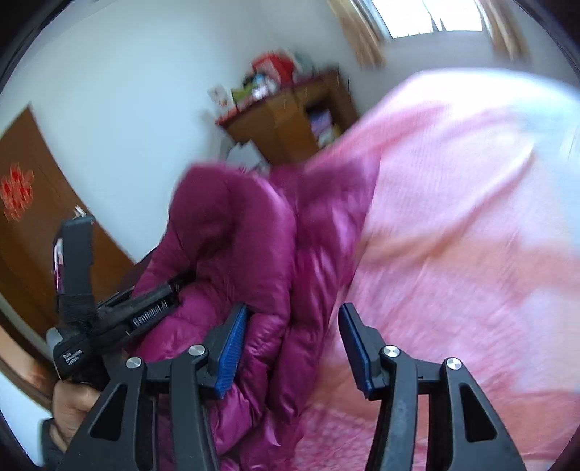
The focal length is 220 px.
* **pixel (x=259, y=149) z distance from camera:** 5.1 feet
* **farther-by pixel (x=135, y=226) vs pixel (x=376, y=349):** 4.1 feet
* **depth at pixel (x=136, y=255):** 4.4 feet
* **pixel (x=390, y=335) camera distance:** 0.4 feet
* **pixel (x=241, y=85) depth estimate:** 5.0 feet
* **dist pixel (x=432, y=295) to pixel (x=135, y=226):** 5.6 feet
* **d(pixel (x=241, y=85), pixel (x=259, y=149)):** 2.3 feet
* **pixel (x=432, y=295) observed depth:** 0.5 feet
